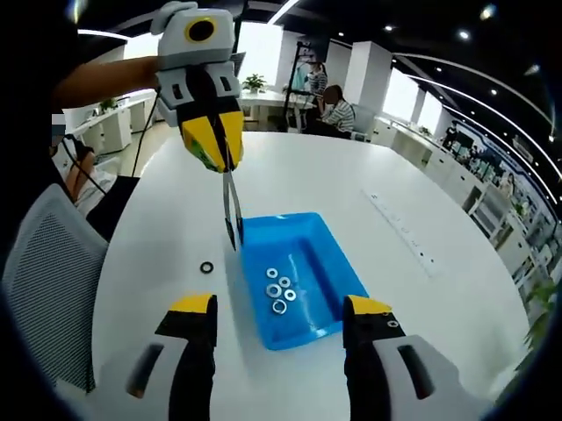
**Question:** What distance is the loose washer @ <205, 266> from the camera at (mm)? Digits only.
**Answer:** 237

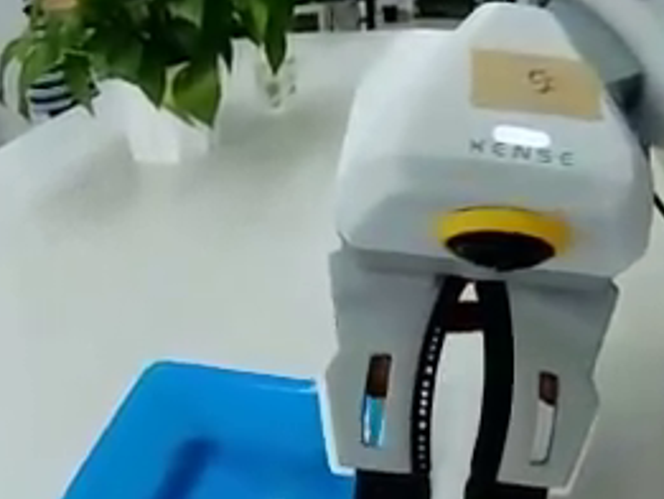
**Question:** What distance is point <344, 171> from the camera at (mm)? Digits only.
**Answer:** 113

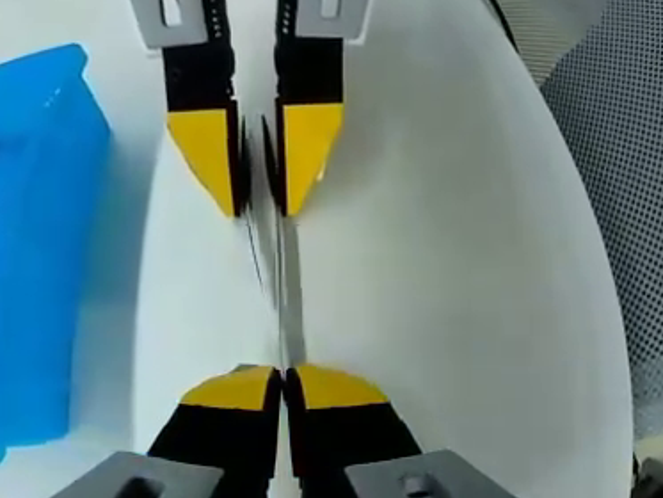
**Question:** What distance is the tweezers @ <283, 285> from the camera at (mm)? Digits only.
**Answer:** 141

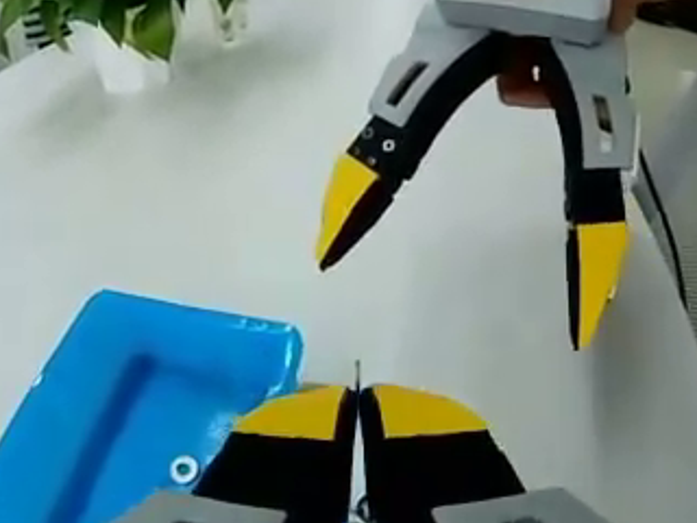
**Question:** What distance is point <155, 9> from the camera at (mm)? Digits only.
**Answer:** 464

